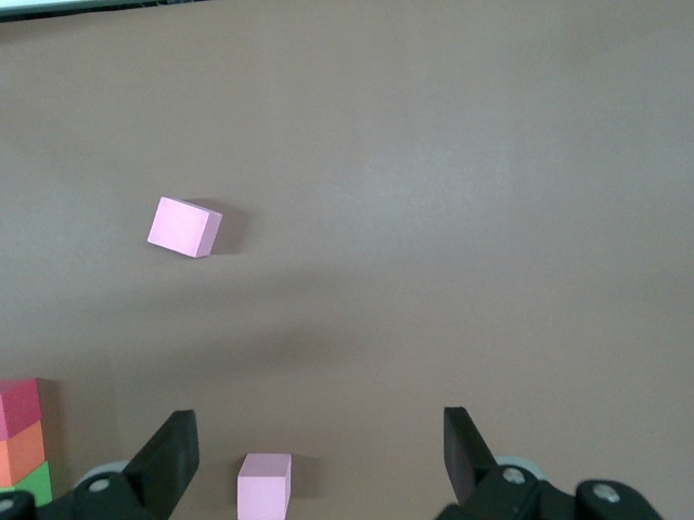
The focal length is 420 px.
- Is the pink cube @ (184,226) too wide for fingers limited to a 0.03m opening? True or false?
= True
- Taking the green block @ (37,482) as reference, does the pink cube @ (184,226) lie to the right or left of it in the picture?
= right
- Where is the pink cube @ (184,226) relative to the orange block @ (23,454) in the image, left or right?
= right
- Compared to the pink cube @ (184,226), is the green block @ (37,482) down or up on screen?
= down
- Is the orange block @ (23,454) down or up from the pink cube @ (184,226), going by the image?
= down
